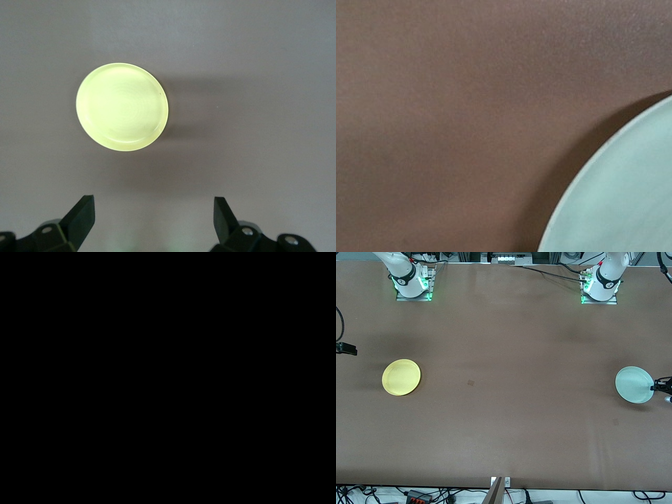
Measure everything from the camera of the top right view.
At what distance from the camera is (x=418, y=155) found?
14.7cm

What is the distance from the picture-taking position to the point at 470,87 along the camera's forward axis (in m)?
0.15

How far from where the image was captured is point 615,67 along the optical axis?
14.8cm

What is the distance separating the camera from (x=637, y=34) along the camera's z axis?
147 mm

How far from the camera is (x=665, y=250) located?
0.502 ft

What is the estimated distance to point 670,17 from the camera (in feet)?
0.48

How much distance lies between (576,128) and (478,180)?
0.135 ft

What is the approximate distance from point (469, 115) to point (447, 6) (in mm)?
36

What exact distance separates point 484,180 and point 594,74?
0.06 metres

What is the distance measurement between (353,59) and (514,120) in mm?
56

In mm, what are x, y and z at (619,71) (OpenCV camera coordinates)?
(43, -20, 149)

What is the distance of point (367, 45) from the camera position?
142mm

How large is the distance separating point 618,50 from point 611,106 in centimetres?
2.0

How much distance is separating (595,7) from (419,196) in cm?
9.2

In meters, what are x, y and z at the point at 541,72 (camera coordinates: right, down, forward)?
(0.014, -0.019, 0.147)

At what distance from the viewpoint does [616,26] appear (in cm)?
14.7

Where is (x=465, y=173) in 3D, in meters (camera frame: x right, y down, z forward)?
(-0.013, 0.018, 0.149)

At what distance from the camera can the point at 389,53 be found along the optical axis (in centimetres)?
14.2
